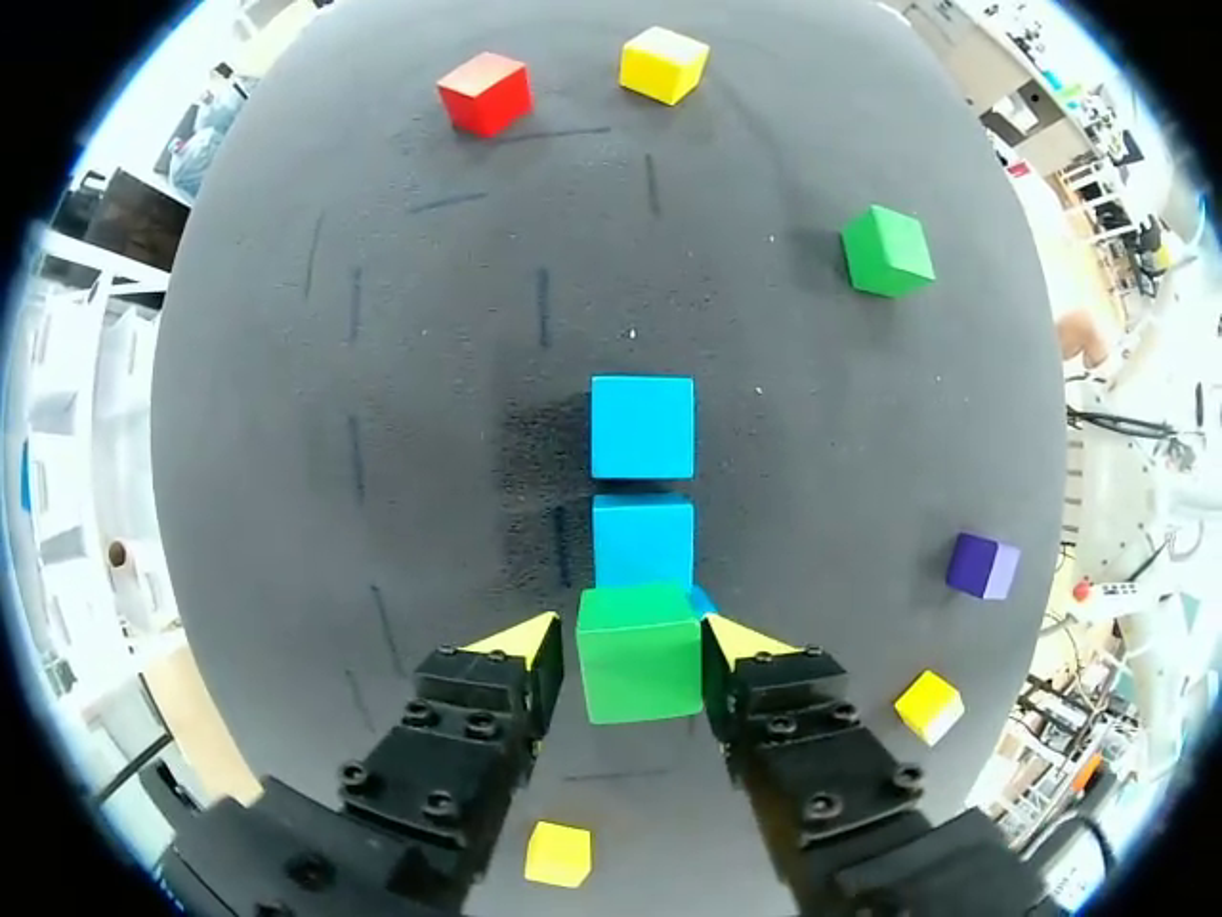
Prompt: How wide must the gripper open to fit around the blue cube near (642, 415)? A rough figure will do.
Response: 30 mm

Prompt: The blue cube near (642, 415) is how far from the camera? A rough figure will do.
Response: 116 mm

Prompt: Ranking the yellow cube near (930, 705) and the green cube near (638, 631) by distance from the camera, which comes out farther?
Response: the yellow cube

